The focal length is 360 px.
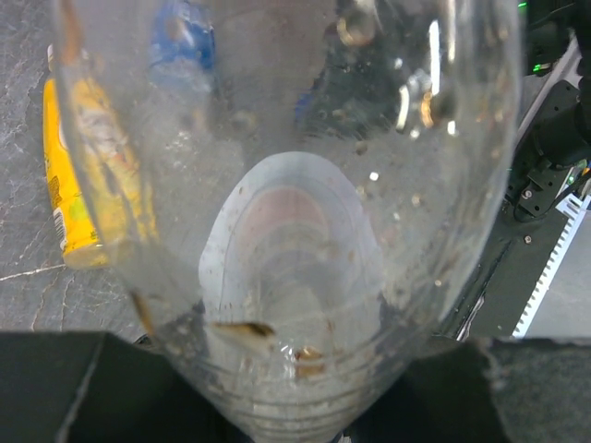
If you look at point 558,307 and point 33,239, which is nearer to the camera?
point 33,239

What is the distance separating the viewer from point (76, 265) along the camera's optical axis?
1.015ft

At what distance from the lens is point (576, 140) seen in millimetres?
402

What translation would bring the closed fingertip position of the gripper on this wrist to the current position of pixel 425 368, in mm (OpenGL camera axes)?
(13, 7, 117)

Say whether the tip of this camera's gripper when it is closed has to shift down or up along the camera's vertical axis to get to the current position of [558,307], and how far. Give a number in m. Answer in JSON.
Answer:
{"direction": "down", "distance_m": 0.079}

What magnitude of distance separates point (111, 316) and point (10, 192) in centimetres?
15.4

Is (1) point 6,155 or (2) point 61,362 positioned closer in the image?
(2) point 61,362

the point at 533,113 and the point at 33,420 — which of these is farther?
the point at 533,113

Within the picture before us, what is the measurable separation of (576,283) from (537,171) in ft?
0.465

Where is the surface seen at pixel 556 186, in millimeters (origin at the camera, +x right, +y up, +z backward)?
(314, 44, -440)

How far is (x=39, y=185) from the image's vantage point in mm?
348

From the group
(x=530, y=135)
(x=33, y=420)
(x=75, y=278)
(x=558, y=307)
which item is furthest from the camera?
(x=530, y=135)

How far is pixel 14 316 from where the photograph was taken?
32.2 centimetres

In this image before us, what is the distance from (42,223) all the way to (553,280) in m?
0.554

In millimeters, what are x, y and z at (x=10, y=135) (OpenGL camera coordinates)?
(-287, 86, -353)

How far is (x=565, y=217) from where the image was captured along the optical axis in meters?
0.442

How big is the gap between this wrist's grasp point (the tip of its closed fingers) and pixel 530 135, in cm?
43.6

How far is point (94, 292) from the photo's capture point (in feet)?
1.106

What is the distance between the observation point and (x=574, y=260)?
43.3cm

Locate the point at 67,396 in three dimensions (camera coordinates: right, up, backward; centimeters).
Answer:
(-2.0, -1.5, -3.0)

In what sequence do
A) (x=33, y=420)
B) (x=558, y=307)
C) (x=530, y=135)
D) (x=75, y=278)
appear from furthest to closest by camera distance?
(x=530, y=135), (x=558, y=307), (x=75, y=278), (x=33, y=420)

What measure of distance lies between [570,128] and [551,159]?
0.045 meters

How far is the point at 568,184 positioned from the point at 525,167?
67mm

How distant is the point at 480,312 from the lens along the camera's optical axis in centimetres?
39.6

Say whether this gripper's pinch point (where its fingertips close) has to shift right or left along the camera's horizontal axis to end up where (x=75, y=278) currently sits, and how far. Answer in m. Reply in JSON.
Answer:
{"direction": "left", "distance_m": 0.210}

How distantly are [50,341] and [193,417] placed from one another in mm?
18

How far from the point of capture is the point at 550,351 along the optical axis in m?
0.033
